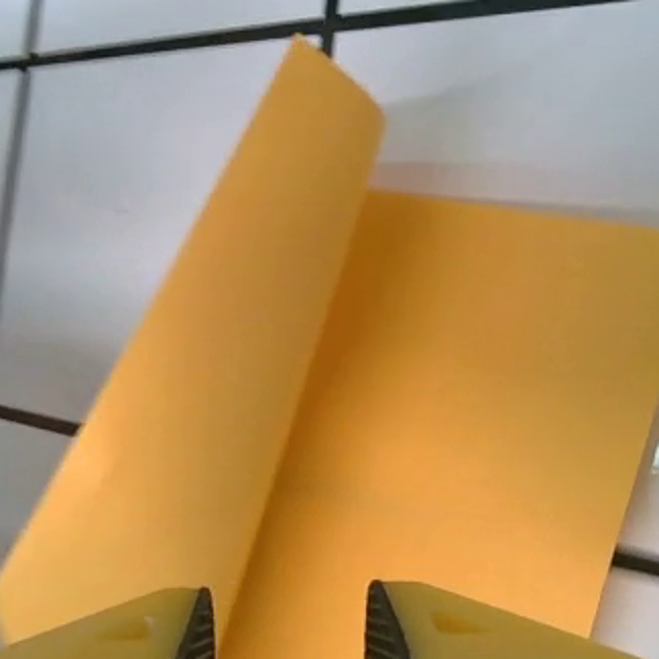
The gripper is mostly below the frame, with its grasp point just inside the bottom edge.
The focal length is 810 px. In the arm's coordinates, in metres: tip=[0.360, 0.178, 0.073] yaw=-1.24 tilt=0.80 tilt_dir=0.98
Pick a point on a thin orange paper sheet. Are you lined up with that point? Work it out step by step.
Thin orange paper sheet: pixel (367, 385)
Spot straight below the gripper: (481, 559)
Gap right in the image ≈ -0.022 m
Gap up in the image ≈ 0.034 m
Image right, in the arm's axes = (cos(yaw), sin(yaw)) = (cos(-1.24), sin(-1.24)) = (0.325, -0.946)
Image up, in the arm's axes = (-sin(yaw), cos(yaw)) = (0.946, 0.325)
Move = gap right · image right + gap up · image up = -0.022 · (0.325, -0.946) + 0.034 · (0.946, 0.325) = (0.025, 0.032) m
Target = tip + move = (0.360, 0.178) + (0.025, 0.032) = (0.385, 0.210) m
Distance to move = √(0.025² + 0.032²) = 0.041 m
Lined up (within 0.02 m)? 0.041 ≥ 0.02, so no
